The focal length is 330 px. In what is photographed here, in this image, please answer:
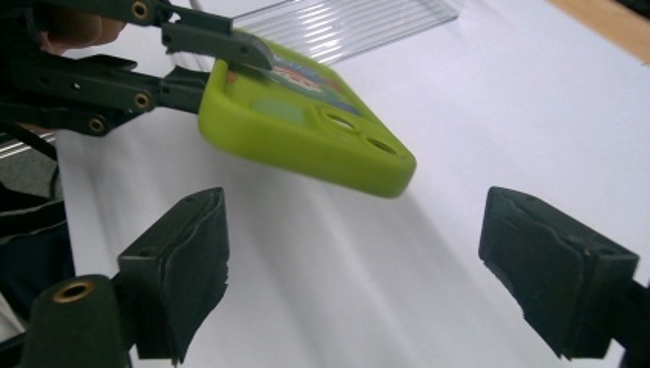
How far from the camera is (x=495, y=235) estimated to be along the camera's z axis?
0.087 meters

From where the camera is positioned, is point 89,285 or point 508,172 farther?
point 508,172

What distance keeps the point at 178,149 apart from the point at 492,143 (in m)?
0.253

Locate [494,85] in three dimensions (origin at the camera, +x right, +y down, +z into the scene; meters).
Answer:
(0.154, -0.089, 0.300)

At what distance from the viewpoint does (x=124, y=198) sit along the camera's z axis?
247 millimetres

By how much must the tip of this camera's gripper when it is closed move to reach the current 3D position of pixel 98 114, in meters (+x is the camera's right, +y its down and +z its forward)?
(-0.106, -0.037, 0.030)

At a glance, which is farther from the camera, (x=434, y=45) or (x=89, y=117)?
(x=434, y=45)

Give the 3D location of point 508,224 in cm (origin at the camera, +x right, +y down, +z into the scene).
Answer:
(4.5, 1.0, 8.2)

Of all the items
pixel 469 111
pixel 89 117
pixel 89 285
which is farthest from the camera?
pixel 469 111

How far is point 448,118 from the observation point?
0.280 metres

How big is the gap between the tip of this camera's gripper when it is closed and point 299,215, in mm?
129

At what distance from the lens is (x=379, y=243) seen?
0.227 m

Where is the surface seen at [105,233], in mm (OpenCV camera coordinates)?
(-154, 35, 233)

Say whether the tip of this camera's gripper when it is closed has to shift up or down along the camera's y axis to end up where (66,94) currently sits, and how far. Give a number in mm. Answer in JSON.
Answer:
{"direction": "up", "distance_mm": 43}

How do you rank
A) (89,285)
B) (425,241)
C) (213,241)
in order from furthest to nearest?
1. (425,241)
2. (213,241)
3. (89,285)

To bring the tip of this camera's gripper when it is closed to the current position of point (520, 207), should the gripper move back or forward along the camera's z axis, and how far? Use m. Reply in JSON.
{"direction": "back", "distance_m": 0.034}

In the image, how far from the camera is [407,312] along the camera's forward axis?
20.4 cm

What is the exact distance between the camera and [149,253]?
0.061 m

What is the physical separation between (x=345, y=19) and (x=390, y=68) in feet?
0.266

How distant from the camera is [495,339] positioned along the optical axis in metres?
0.196

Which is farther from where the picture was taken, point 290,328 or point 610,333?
point 290,328

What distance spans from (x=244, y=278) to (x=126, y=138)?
0.522 feet

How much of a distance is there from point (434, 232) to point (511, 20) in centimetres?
26.1

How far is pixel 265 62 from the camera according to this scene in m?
0.134

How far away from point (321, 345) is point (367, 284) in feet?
0.151

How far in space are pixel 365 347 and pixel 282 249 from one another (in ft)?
0.261

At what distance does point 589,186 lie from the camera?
0.808 feet
